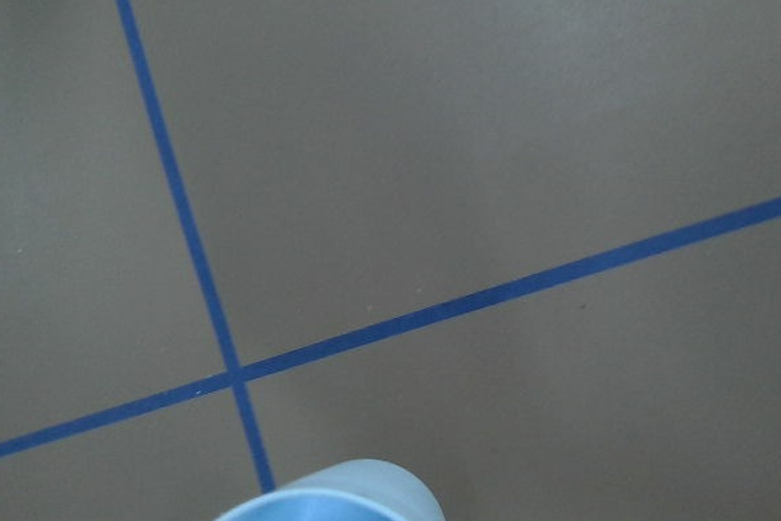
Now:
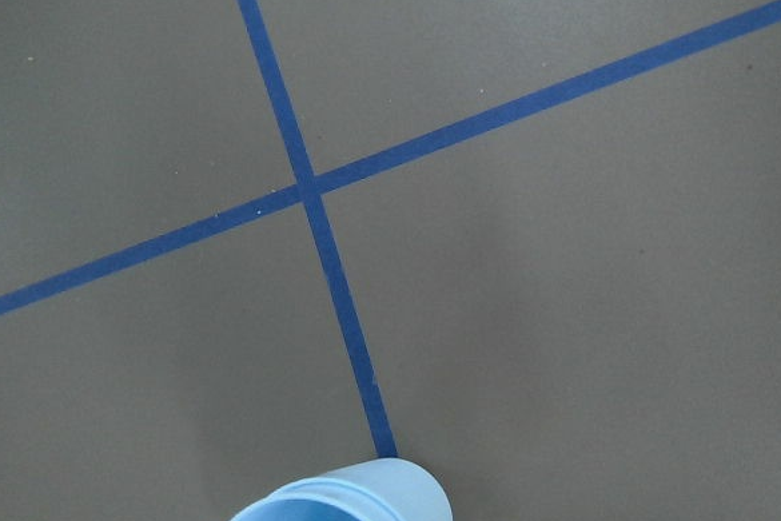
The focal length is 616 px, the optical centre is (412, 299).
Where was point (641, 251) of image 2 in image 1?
[508, 442]
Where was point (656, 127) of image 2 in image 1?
[523, 340]
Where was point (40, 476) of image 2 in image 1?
out of view
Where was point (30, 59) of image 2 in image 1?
[34, 245]
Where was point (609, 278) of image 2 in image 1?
[483, 462]
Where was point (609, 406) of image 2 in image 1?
out of view
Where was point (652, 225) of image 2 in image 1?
[517, 421]
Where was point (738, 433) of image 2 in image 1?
out of view
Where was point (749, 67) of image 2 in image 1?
[600, 294]
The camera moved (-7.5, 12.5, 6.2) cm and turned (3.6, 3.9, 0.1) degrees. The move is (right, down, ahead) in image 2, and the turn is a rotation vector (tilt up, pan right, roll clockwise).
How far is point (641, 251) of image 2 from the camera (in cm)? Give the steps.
Same point in image 1: (508, 442)
Lens distortion: small
With the camera's turn undone = (508, 442) rotated by (-3.6, -3.9, -0.1) degrees = (467, 482)
Disparity in y = 482 − 251 = 231 px
Pixels from centre = 482 − 299 = 183 px
Depth = (focal length × move down − pixels from centre × move ahead) / disparity = (616 × 12.5 − 183 × 6.2) / 231 = (7700 − 1134.6) / 231 = 6565.4 / 231 = 28.4 cm
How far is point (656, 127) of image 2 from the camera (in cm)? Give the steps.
Same point in image 1: (523, 340)
Lens distortion: small
With the camera's turn undone = (523, 340) rotated by (-3.6, -3.9, -0.1) degrees = (481, 378)
Disparity in y = 378 − 127 = 251 px
Pixels from centre = 378 − 299 = 79 px
Depth = (focal length × move down − pixels from centre × move ahead) / disparity = (616 × 12.5 − 79 × 6.2) / 251 = (7700 − 489.8) / 251 = 7210.2 / 251 = 28.7 cm
